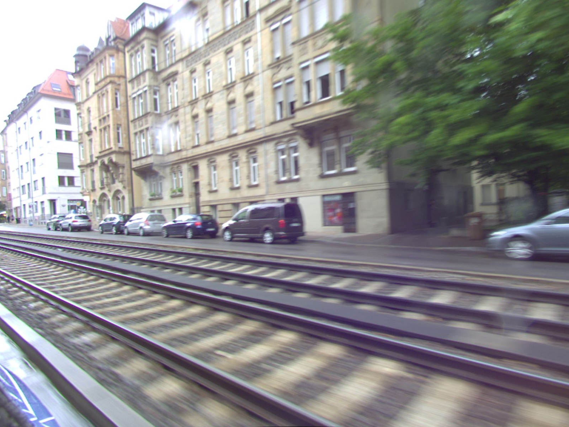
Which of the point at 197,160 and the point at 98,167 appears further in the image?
the point at 98,167

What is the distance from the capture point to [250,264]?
9443 mm

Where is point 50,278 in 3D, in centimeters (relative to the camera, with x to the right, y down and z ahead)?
(-611, 165, 957)

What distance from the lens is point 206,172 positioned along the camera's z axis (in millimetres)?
27191

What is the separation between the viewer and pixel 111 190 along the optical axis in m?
39.5

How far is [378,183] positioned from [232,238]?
25.2ft

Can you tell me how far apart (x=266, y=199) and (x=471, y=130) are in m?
14.3

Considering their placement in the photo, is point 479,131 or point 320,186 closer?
point 479,131

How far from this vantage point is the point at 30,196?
206ft

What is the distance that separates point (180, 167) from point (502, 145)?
24765 millimetres

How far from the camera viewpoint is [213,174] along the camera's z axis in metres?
27.2

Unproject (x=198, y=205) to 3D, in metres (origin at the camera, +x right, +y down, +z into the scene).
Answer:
(-6.91, -0.59, 29.03)

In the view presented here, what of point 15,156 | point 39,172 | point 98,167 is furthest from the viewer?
point 15,156

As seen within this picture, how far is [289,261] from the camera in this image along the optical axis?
31.6ft

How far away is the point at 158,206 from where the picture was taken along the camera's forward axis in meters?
32.6

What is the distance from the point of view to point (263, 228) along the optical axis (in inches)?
630

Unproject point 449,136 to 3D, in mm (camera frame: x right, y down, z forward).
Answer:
(4965, -2258, 10450)

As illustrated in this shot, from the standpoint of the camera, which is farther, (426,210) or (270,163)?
(270,163)

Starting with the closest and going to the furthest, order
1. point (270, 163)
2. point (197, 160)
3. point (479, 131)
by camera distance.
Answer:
point (479, 131)
point (270, 163)
point (197, 160)

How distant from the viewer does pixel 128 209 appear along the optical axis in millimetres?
36845

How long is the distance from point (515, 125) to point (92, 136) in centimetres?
4441

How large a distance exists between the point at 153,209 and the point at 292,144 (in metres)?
17.7

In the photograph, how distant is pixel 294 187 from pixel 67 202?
50475mm
